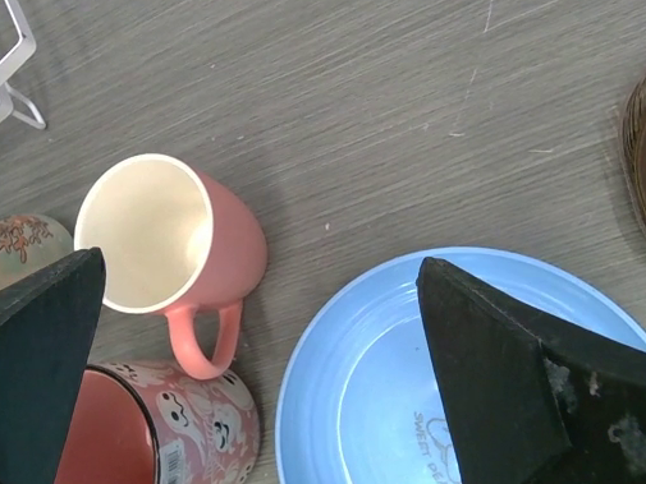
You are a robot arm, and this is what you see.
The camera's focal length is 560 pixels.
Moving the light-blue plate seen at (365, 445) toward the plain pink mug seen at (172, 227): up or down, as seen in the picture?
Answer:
up
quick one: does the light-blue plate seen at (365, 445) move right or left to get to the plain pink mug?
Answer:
left
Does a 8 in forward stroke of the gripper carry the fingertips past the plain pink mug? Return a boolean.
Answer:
True
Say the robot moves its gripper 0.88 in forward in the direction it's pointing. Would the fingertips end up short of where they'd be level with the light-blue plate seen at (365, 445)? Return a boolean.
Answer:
False
